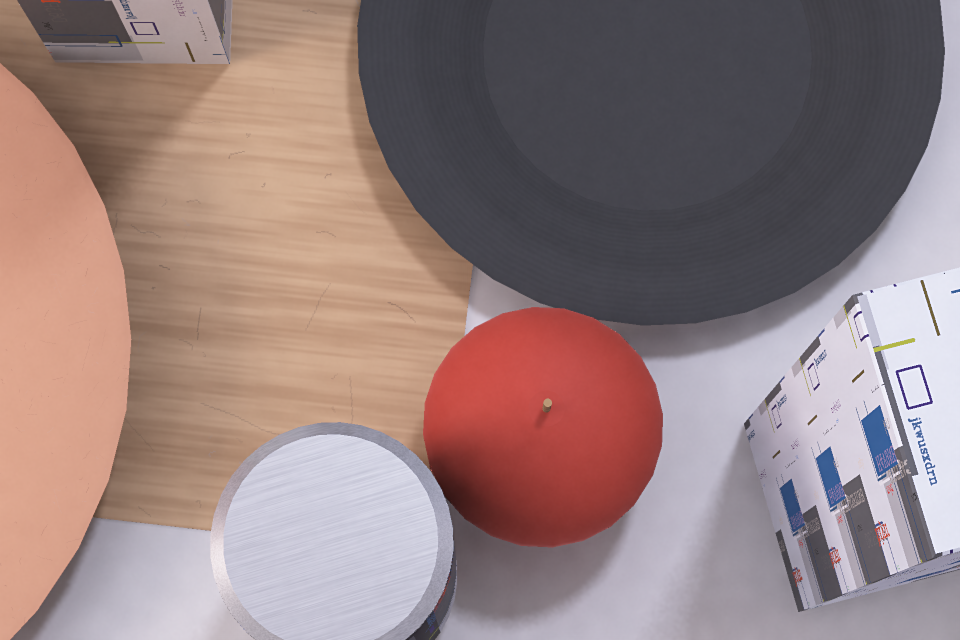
How far does the spot at pixel (x=610, y=63) lie from the point of view of this shot, in millimetres? Answer in JSON.
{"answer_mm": 687}
The can located at (x=334, y=539) is how far from the camera, in millimetres? Answer in JSON.
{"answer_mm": 535}
Find the depth of the spot at pixel (x=207, y=34). (in millimetres) Answer in JSON.
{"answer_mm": 661}
